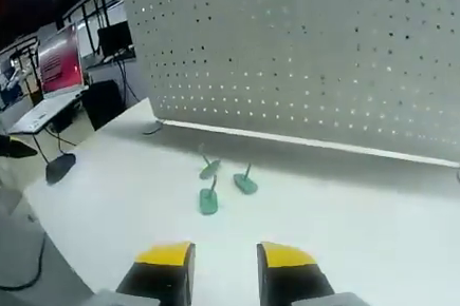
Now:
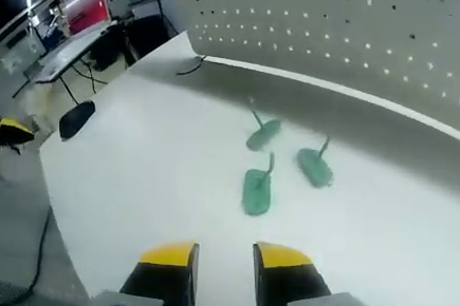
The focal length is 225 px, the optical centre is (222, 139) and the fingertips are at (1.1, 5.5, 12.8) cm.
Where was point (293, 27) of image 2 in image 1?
[241, 97]
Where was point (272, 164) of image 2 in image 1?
[215, 183]
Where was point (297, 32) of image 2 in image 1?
[244, 100]
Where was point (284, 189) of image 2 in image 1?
[226, 198]
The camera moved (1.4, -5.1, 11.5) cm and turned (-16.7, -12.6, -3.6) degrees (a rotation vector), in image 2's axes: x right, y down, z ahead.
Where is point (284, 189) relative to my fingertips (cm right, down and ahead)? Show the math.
In image 1: (226, 198)
Lens distortion: small
Without the rotation = (226, 198) rotated by (16.7, 12.6, 3.6) degrees = (274, 133)
Disparity in y = 133 - 189 = -56 px
Pixels from centre = 133 - 139 = -6 px
Depth = (focal length * move down - pixels from centre * move ahead) / disparity = (225 * (-5.1) - (-6) * 11.5) / (-56) = (-1147.5 - (-69)) / (-56) = -1078.5 / (-56) = 19.3 cm
Right of the camera: about 5.6 cm
Down from the camera: about 4.5 cm
From the fingertips = (right, down, depth) - fingertips = (5.6, 4.5, 19.3) - (1.1, 5.5, 12.8) = (4.5, -1.0, 6.5) cm
Is that point where the fingertips would close? no
